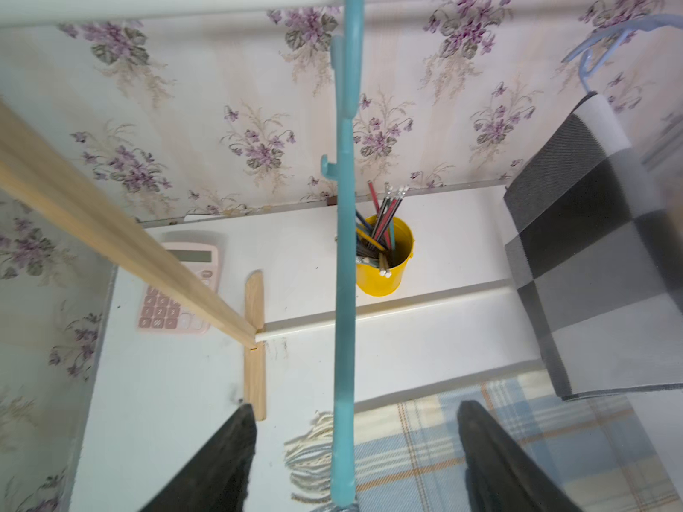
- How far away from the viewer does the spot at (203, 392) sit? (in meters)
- Approx. 0.466 meters.
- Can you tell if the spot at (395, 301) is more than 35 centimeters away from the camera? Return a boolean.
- True
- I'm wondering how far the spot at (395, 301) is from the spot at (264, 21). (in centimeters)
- Approx. 42.7 centimeters.
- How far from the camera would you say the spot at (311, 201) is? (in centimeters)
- Approx. 63.4 centimeters.
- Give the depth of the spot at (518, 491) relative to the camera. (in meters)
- Approx. 0.060 meters.
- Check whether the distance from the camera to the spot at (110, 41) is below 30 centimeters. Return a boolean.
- False
